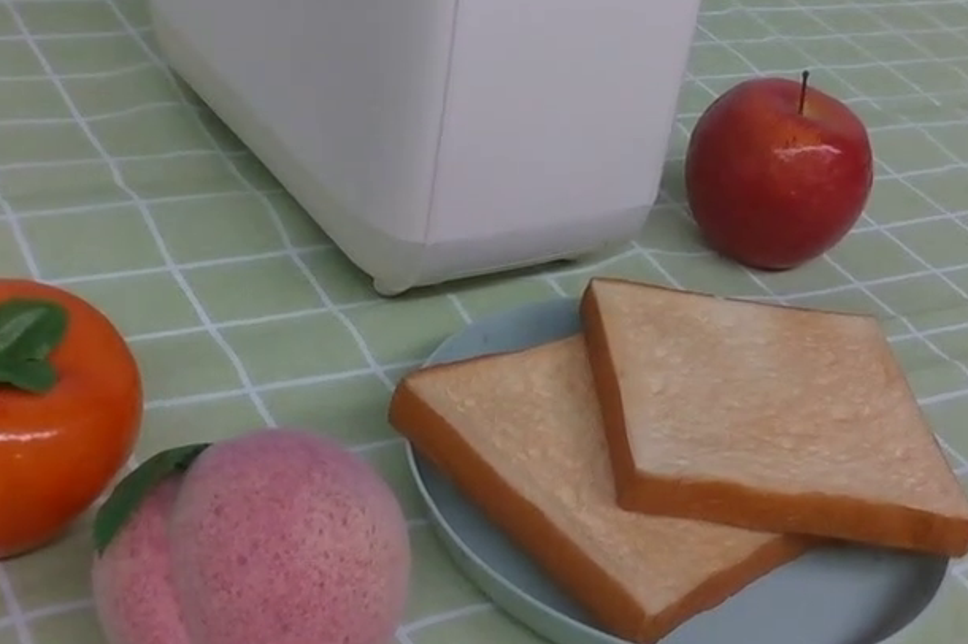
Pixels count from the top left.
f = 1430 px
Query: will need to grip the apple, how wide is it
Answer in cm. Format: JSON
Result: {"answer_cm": 8.4}
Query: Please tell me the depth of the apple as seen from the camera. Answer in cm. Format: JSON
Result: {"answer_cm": 59.1}
